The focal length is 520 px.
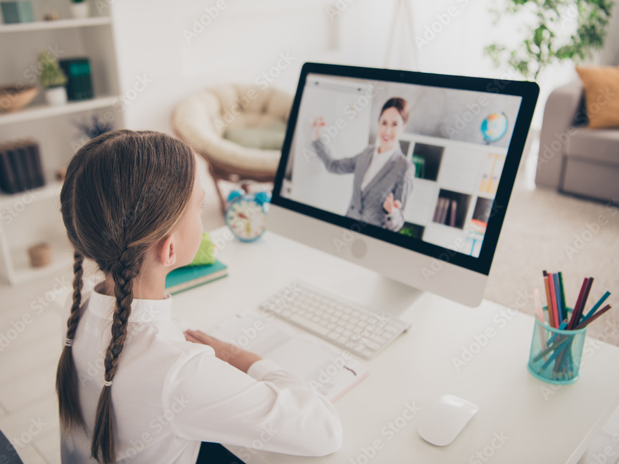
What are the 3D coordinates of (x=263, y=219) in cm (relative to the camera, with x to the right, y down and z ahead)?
(-13, -3, 141)

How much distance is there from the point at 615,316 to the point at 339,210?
1669 mm

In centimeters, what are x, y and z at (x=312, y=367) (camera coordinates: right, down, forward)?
(0, 25, 94)

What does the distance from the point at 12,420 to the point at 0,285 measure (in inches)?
39.9

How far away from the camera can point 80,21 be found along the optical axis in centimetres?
239

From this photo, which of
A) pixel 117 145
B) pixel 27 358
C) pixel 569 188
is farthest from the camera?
pixel 569 188

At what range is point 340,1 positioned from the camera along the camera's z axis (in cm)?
418

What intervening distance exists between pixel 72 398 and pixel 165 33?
274 cm

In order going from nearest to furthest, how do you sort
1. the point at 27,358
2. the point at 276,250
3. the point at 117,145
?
the point at 117,145
the point at 276,250
the point at 27,358

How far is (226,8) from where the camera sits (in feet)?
11.1

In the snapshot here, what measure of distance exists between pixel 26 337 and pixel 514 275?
2250 millimetres

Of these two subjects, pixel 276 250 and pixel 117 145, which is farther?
pixel 276 250

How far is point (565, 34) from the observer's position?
15.0ft

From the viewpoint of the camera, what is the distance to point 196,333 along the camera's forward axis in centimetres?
97

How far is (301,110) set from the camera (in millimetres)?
1225

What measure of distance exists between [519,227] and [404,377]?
2441mm

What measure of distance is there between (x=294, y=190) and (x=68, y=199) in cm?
57

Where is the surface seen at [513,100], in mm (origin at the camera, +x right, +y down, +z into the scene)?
(361, -233, 929)

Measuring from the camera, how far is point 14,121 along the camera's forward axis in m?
2.55

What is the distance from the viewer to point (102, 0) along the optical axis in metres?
2.47

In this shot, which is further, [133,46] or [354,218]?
[133,46]

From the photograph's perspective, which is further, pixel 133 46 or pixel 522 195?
pixel 522 195

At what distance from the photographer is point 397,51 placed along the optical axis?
4764mm
